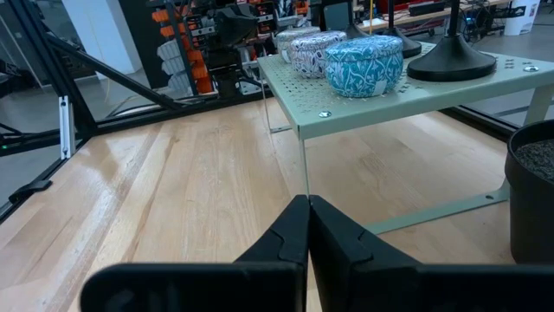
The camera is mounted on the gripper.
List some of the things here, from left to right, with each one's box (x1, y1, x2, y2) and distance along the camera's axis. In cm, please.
1. blue patterned tin: [290, 31, 347, 78]; 28.8 cm
2. blue patterned tin: [325, 36, 403, 97]; 20.6 cm
3. black round stand: [343, 24, 370, 39]; 42.0 cm
4. black round stand: [383, 27, 422, 58]; 31.2 cm
5. black round stand: [407, 0, 496, 81]; 22.8 cm
6. black plant pot: [505, 120, 554, 263]; 18.7 cm

